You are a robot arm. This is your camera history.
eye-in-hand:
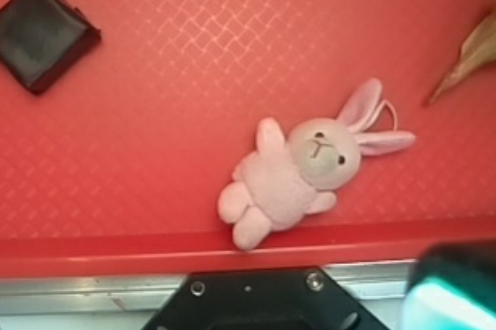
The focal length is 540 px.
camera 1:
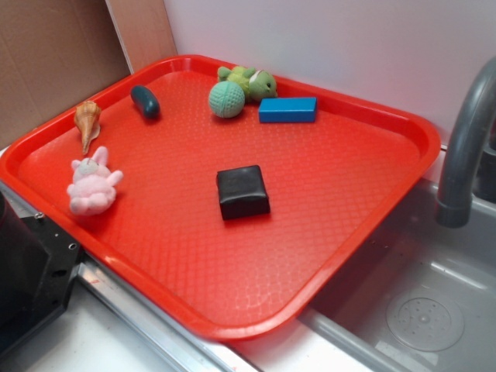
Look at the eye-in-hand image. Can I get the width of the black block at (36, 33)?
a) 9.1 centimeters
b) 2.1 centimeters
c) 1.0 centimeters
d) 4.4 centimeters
d) 4.4 centimeters
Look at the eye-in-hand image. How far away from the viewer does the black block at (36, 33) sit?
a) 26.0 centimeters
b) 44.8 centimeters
a) 26.0 centimeters
